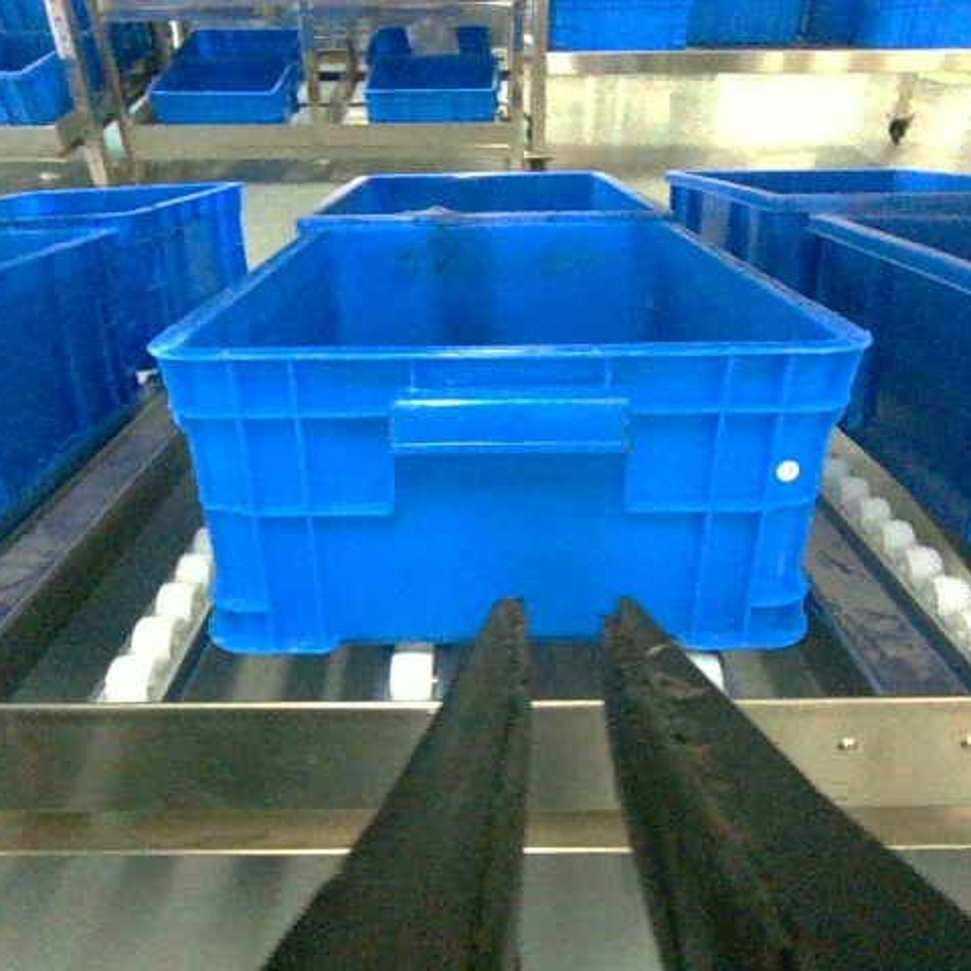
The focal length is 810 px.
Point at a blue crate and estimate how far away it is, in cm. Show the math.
Location: (510, 425)
Endpoints: (187, 435), (831, 430)
Apparent size = sqrt((831 - 187)^2 + (435 - 430)^2) = 644 px
Real size: about 28.9 cm
Distance = focal length * real size / apparent size = 810 * 28.9 / 644 = 36.3 cm
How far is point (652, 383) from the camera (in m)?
0.344
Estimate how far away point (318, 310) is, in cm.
66.4
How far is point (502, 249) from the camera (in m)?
0.732
